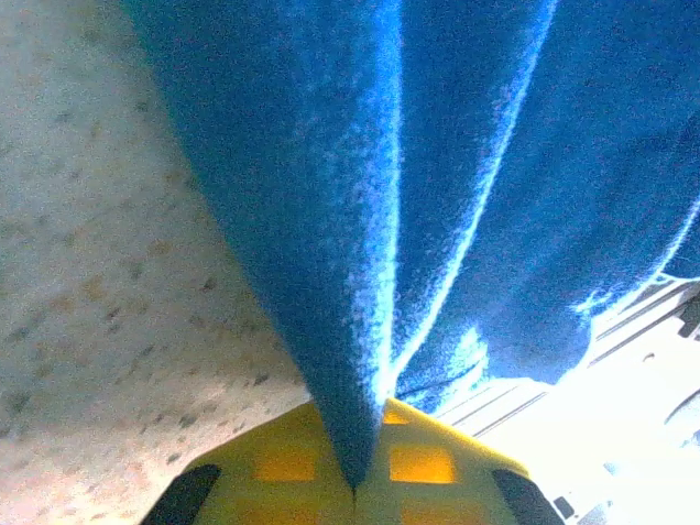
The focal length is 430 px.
Q1. From the camera, how far is the point at 420,484 (cm)?
A1. 5.9 cm

Q2. From the camera, how far is the point at 211,254 (cm)?
A2. 6.5 cm

Q3. From the camera, how far is the point at 204,511 (cm)?
A3. 5.3 cm

